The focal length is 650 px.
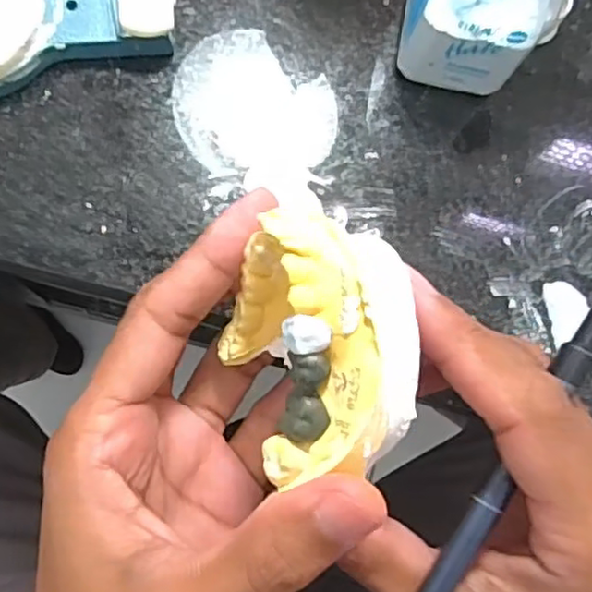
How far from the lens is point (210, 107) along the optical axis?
0.812 ft

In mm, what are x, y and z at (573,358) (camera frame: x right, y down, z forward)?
(69, 17, 166)

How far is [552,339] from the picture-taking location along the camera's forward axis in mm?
247

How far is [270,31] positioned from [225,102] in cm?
3.3

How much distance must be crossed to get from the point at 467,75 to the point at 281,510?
17.9cm

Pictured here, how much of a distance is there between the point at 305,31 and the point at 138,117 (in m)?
0.072

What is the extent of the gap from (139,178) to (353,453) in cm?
14.3

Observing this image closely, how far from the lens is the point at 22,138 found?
236 millimetres

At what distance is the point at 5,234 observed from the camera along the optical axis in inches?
9.00

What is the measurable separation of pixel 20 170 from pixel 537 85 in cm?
19.9

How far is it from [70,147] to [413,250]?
5.20 inches

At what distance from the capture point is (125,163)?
239mm

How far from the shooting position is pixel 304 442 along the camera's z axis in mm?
143

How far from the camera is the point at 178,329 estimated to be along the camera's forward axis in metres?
0.172

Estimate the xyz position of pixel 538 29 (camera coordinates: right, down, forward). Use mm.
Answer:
(79, -87, 229)

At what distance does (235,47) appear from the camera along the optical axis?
25.3 centimetres

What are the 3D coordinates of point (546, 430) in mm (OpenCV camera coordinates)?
(56, 31, 149)

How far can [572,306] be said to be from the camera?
250mm
